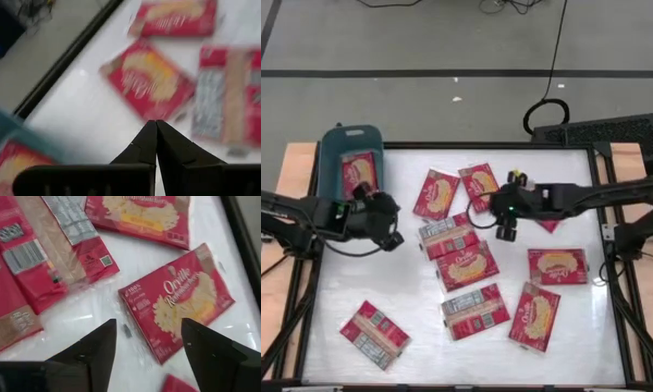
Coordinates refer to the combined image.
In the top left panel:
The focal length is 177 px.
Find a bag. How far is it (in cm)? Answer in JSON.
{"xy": [151, 81], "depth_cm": 28.8}
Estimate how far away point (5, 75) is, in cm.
171.6
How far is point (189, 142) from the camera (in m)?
0.074
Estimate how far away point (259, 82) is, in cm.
24.4
